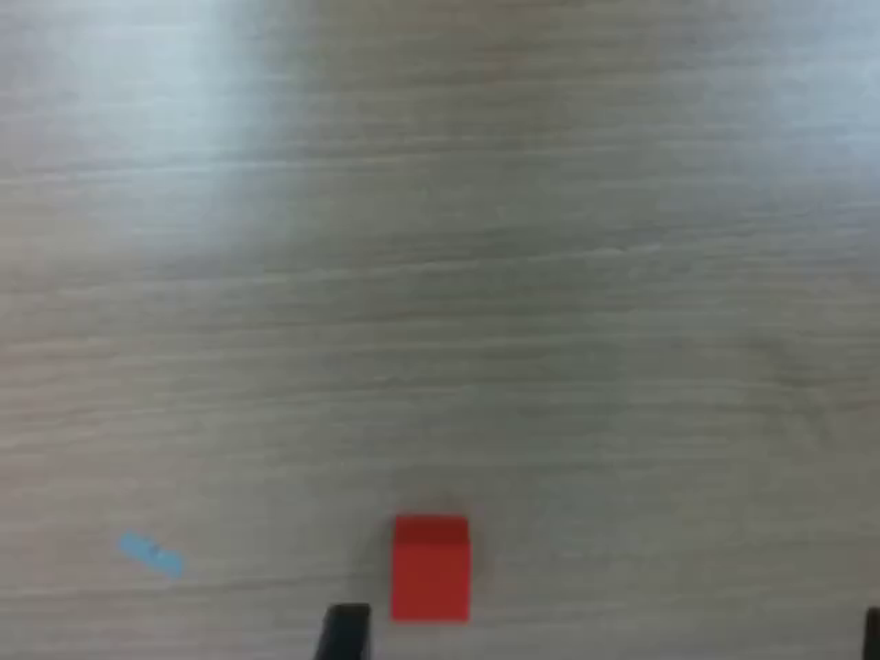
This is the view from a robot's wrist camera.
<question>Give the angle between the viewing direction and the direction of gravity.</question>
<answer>8 degrees</answer>
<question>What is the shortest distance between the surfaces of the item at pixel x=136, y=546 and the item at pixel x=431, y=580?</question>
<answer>7.4 centimetres</answer>
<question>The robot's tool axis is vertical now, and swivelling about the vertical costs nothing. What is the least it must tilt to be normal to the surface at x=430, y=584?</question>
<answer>3 degrees</answer>
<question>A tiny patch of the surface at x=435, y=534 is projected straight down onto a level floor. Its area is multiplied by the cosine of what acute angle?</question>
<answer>90 degrees</answer>
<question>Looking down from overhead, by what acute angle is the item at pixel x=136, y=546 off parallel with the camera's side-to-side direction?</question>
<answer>32 degrees</answer>
